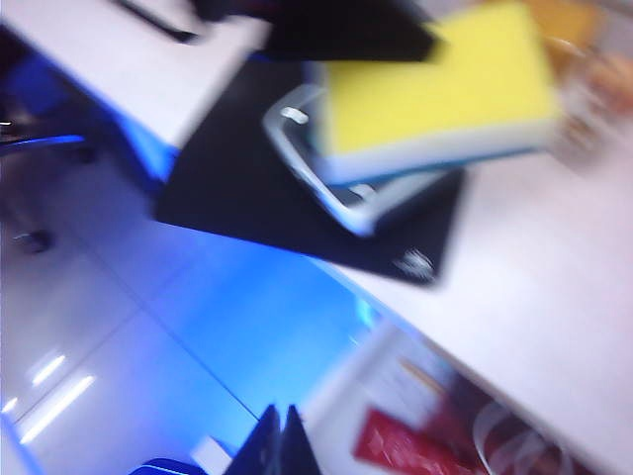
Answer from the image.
distance from camera to the sponge at [435, 83]? ~20.4 cm
Work out how far the point at [59, 305] is from the camera's viewpoint. ~127.3 cm
is the camera less than 200 cm away from the point at [295, 345]
Yes or no? Yes
Distance of the point at [295, 345] relative to the sponge at [435, 83]? ~101.0 cm
Quick one: depth of the point at [136, 38]? ~62.4 cm
What's the range from the camera to the point at [1, 345]? ~122.7 cm
Is the point at [140, 374] farther from the camera than the point at [538, 339]? Yes or no? Yes
